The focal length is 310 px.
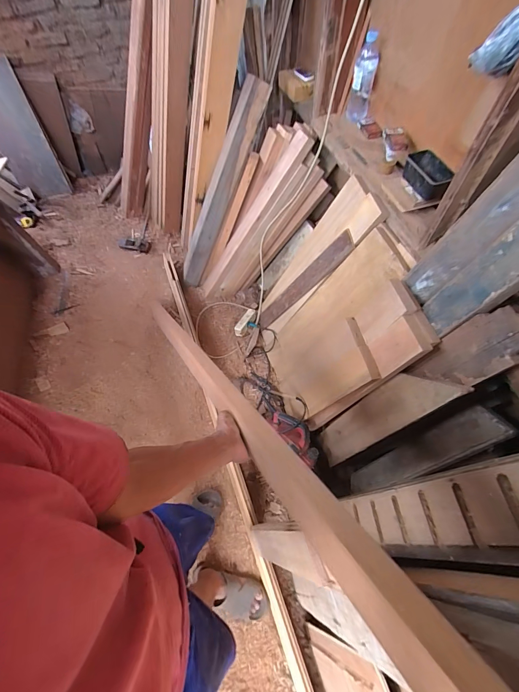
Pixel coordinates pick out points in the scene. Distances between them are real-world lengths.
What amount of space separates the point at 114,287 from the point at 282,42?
1.33 meters

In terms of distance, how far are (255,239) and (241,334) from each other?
0.45m

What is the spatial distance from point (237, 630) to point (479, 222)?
1.38m

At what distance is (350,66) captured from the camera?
93.5cm

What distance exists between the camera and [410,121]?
35.77 inches

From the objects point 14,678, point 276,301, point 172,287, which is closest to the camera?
point 14,678

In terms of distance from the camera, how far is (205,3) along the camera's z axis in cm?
89.1

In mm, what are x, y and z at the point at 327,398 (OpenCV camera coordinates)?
(239, 186, 1112)

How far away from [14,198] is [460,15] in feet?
7.22

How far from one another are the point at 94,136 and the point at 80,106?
0.511 feet

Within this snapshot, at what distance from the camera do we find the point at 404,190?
891mm

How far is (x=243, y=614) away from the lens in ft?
3.48

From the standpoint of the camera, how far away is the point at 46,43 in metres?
1.61

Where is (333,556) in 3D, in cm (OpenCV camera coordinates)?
(9.8, 28.0, 41.8)

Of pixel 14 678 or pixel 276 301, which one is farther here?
pixel 276 301

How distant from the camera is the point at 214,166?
53.79 inches

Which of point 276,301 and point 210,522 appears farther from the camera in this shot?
point 276,301

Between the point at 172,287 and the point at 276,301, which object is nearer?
the point at 276,301

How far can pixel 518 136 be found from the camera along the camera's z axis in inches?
23.31

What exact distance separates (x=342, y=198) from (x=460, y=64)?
1.285 ft

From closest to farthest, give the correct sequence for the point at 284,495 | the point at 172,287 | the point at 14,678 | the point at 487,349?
the point at 14,678, the point at 284,495, the point at 487,349, the point at 172,287

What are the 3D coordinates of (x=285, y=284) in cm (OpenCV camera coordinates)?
(11.4, -26.6, 135.5)

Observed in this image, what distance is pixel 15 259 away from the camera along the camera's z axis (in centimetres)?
149.1
